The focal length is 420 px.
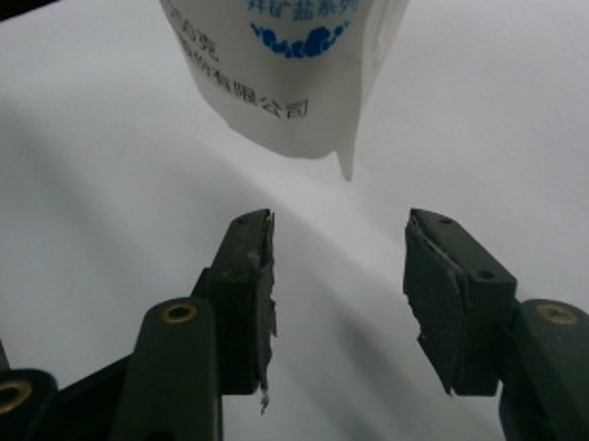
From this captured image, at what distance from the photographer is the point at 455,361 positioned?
0.243 feet

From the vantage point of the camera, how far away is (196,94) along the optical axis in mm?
229

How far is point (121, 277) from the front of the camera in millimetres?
162

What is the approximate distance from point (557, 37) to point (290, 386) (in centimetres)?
22.7

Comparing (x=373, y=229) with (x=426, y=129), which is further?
(x=426, y=129)

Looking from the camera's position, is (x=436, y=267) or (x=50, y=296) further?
(x=50, y=296)

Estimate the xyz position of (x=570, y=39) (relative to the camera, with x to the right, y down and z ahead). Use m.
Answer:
(0.147, -0.097, 0.217)

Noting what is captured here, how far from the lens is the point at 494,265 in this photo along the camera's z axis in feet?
0.24

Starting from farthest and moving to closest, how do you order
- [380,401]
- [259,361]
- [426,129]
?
[426,129]
[380,401]
[259,361]

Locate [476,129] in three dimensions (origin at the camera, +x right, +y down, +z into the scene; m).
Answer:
(0.082, -0.041, 0.186)

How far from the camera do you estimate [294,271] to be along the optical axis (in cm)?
15.4

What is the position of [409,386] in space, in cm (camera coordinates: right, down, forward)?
(3.5, 5.0, 12.4)

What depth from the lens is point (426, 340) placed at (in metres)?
0.09

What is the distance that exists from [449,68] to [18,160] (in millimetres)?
228

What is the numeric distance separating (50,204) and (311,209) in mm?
120

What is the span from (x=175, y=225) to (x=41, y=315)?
5.9cm

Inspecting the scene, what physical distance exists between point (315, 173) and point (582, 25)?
17.7 centimetres

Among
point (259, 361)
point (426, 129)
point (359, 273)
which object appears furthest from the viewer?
point (426, 129)

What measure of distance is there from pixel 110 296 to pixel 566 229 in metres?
0.17

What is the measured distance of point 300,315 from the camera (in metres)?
0.14

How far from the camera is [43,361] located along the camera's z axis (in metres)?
0.14

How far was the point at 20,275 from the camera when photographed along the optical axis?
0.17 m

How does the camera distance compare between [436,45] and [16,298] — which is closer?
[16,298]
